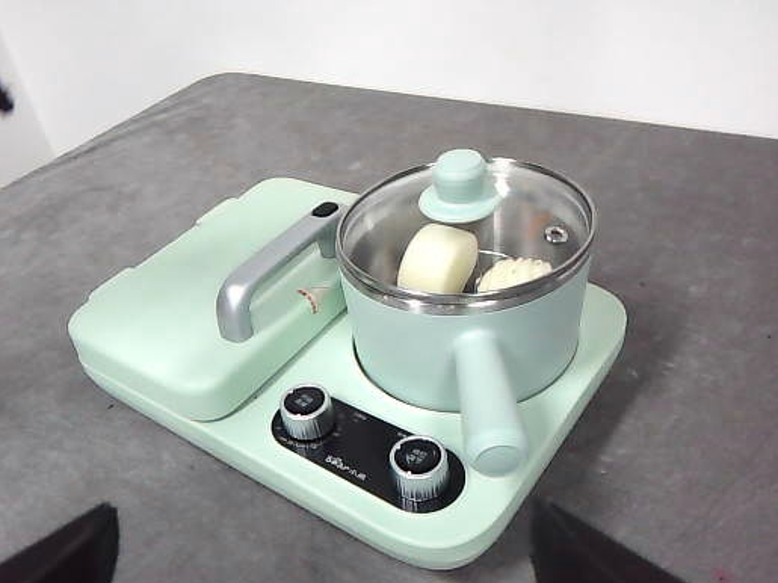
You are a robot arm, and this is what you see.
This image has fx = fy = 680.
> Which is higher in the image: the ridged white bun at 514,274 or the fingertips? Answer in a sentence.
In the image, the ridged white bun at 514,274 appears higher than the fingertips.
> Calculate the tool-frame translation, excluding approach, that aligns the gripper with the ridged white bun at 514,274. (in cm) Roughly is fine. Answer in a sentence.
Aligning the claw with the ridged white bun at 514,274 in the gripper's own frame takes 11 cm to the right and 3 cm down.
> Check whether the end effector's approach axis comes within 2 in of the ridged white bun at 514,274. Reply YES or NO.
NO
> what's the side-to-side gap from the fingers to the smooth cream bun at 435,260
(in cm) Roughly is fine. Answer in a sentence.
To be in line with the smooth cream bun at 435,260, the fingertips should slide 7 cm to the right.
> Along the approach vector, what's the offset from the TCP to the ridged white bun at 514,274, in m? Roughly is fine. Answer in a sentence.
The axial distance from the jaws to the ridged white bun at 514,274 is 0.30 m.
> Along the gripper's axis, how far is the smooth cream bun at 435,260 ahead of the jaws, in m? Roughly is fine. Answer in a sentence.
In the pointing direction, the distance still to close between the jaws and the smooth cream bun at 435,260 is 0.33 m.
